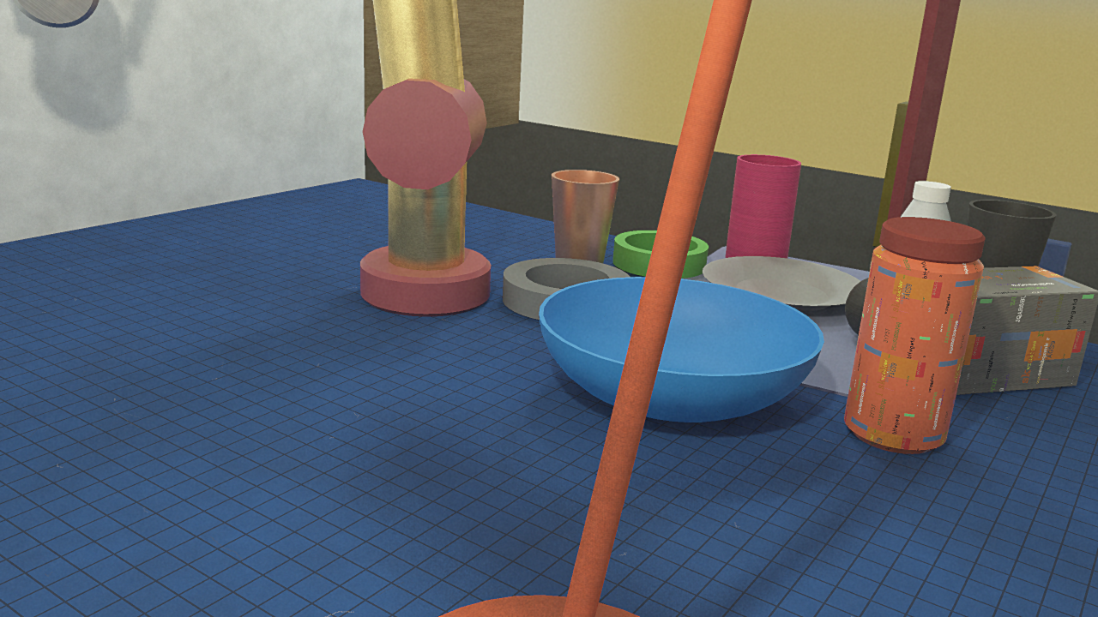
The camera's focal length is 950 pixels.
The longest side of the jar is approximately 151 millimeters.
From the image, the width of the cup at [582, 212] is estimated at 57 millimeters.
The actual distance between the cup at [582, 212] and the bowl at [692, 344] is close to 225 millimeters.
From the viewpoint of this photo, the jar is 586 millimeters away.
